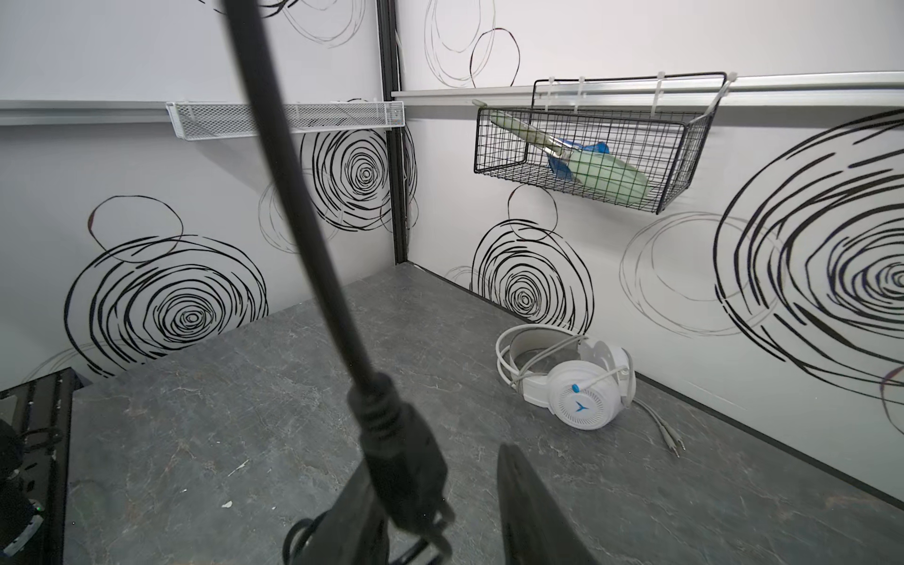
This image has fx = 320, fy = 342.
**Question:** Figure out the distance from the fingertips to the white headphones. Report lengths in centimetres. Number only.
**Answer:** 39.1

